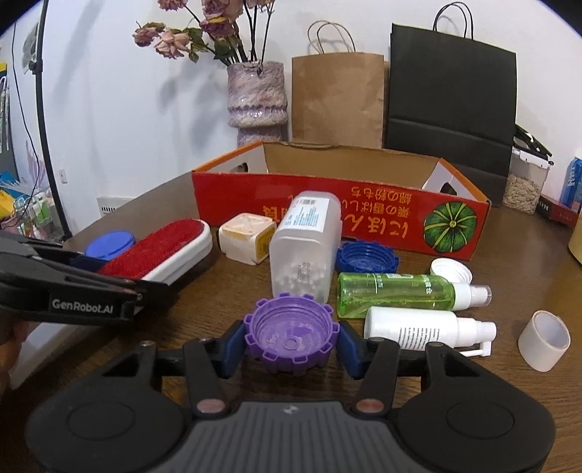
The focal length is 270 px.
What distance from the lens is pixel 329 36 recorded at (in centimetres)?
44.5

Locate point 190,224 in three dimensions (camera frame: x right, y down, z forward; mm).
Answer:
(-92, -35, 230)

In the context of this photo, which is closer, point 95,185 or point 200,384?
point 200,384

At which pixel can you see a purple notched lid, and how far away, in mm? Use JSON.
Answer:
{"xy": [291, 328], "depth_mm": 149}

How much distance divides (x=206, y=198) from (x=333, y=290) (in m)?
0.18

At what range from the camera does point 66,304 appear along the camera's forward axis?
89 millimetres

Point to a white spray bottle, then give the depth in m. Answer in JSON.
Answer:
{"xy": [418, 328], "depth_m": 0.148}

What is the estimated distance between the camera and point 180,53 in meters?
0.40

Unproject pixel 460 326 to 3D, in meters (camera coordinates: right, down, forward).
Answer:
(0.109, 0.041, 0.148)

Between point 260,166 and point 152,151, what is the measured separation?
561 mm

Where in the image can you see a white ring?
[544, 338]

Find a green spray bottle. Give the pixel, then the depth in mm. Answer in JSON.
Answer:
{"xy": [393, 291], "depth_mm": 172}

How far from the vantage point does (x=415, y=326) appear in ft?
0.49

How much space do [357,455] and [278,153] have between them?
0.49 metres

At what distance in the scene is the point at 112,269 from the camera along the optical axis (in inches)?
7.02

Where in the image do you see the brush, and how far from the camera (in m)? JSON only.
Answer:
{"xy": [164, 247], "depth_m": 0.201}

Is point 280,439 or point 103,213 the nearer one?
point 280,439

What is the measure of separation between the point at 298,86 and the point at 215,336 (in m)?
0.55

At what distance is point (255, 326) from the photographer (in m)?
0.14

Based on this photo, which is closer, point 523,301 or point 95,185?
point 523,301

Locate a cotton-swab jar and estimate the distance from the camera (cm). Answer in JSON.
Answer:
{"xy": [306, 243], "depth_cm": 16.8}

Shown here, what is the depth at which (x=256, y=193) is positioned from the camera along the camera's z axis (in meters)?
0.28

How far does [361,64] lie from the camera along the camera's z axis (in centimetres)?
41.7
